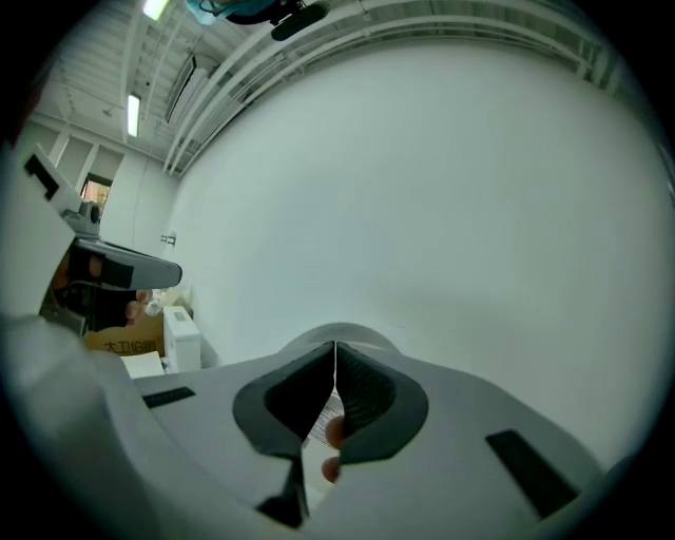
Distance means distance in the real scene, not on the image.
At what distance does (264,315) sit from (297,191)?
42.2cm

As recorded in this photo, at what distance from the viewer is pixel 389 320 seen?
0.996 ft

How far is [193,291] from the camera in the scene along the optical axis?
0.837 metres

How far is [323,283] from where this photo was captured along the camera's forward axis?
39.0 cm

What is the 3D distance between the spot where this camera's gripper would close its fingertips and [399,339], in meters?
0.240

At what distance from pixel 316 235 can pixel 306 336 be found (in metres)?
0.256

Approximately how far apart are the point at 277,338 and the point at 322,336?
20.0cm

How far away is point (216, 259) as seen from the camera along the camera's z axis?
27.73 inches

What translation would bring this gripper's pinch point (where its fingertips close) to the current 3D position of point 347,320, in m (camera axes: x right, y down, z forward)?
(0.029, 0.067, 0.237)

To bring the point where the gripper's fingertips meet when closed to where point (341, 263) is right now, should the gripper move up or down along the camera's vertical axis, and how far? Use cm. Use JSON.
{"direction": "up", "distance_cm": 6.1}

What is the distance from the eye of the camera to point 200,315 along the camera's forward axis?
73.7cm

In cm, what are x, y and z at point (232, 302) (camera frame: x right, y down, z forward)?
(-43.3, 14.8, 58.1)

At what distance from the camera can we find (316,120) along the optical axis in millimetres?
535

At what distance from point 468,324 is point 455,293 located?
2.51 inches

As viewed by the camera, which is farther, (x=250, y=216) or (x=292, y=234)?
(x=250, y=216)

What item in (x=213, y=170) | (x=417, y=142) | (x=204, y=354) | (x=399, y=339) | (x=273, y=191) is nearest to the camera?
(x=399, y=339)

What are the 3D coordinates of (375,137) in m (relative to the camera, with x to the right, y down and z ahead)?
(0.115, -0.384, 0.392)

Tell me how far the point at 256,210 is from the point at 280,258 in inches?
10.97

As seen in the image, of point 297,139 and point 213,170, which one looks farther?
point 213,170

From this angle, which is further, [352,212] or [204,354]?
[204,354]

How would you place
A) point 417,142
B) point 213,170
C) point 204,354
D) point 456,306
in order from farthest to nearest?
point 213,170
point 204,354
point 417,142
point 456,306

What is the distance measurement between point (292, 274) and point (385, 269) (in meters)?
0.256

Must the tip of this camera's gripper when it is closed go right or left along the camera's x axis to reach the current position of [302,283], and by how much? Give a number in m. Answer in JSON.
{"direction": "left", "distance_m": 0.088}

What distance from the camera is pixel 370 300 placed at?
12.97 inches

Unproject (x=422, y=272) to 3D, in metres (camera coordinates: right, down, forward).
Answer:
(0.168, 0.012, 0.292)

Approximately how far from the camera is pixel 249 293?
52.8 centimetres

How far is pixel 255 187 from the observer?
633 millimetres
